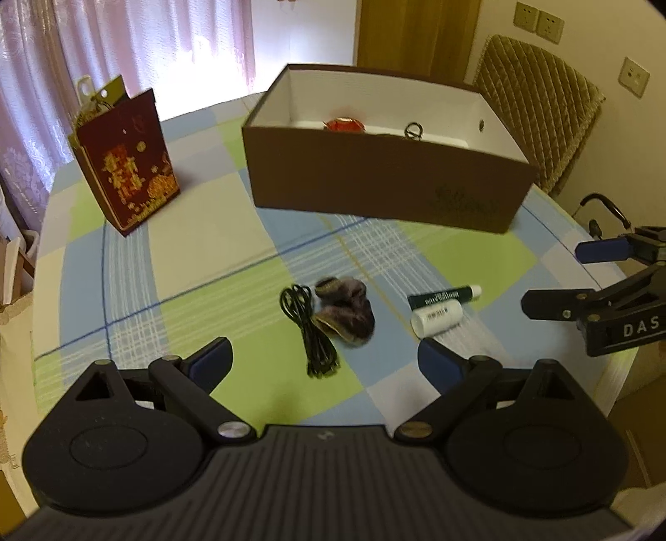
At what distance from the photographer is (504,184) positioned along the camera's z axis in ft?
1.01

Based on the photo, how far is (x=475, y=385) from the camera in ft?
0.25

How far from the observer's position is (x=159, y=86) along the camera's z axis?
1108 millimetres

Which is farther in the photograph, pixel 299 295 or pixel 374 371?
pixel 299 295

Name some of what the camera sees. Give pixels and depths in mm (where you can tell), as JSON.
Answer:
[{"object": "small white bottle", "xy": [437, 318], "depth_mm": 270}, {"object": "dark green tube", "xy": [443, 296], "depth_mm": 300}, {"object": "fuzzy dark scrunchie", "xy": [345, 310], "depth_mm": 267}, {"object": "checked tablecloth", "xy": [200, 258], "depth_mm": 338}, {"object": "coiled black cable", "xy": [310, 328]}, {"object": "open brown cardboard box", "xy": [374, 187], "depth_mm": 343}]

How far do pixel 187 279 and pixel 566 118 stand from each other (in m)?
0.97

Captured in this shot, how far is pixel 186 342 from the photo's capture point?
0.28 metres

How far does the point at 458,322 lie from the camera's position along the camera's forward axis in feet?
0.92

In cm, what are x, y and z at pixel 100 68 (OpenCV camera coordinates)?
(-96.5, -84.6, 84.6)

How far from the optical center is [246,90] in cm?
135.8

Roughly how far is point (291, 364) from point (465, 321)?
181 millimetres

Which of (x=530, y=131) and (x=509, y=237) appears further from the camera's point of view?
(x=530, y=131)

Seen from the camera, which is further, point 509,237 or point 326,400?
point 509,237

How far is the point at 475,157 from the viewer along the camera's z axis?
0.29m

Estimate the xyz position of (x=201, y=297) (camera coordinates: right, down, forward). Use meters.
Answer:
(-0.132, 0.032, 0.308)

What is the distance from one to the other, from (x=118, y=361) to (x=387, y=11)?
2.968 ft

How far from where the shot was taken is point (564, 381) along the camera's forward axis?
2.66 inches
